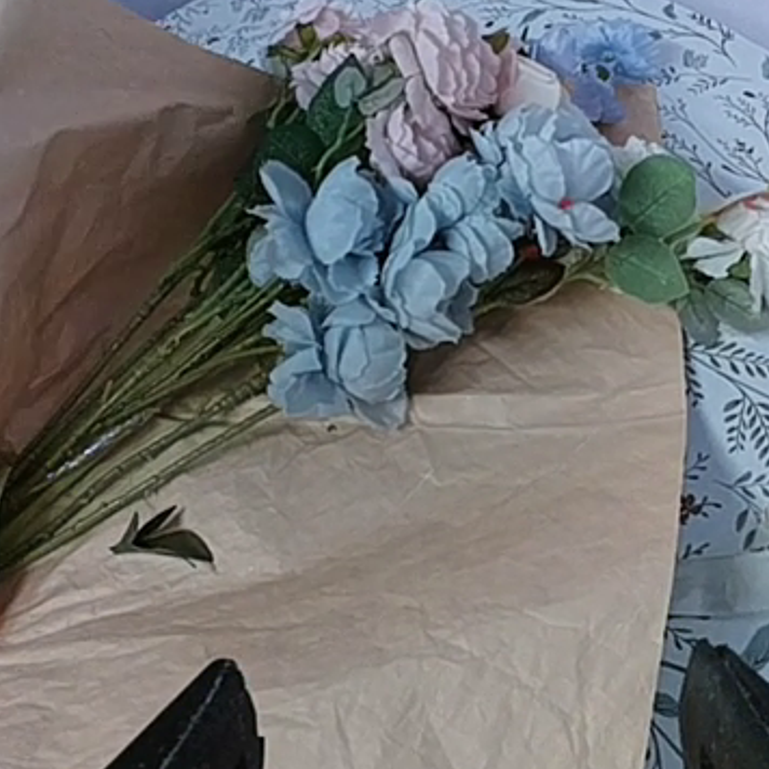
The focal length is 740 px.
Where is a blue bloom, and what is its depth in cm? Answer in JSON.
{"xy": [551, 158], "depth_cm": 29.2}
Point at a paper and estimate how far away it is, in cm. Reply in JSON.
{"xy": [437, 597], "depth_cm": 25.0}
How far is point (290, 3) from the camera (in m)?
0.674
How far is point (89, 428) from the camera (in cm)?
35.6
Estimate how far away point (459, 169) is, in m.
0.328
